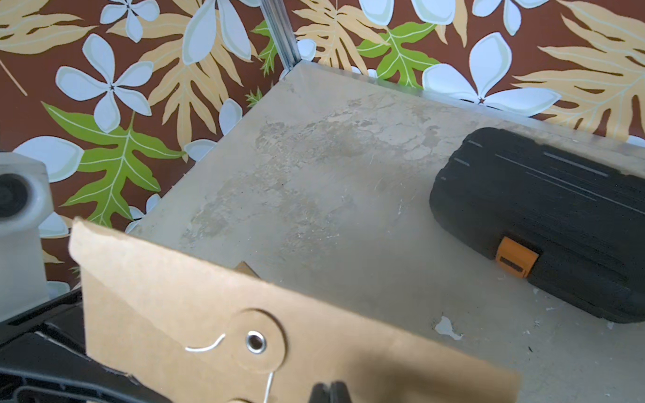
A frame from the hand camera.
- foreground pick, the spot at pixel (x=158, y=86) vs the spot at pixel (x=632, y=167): spot at pixel (x=632, y=167)
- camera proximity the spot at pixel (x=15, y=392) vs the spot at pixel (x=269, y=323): spot at pixel (x=269, y=323)
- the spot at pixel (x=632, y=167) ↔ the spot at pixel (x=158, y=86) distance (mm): 790
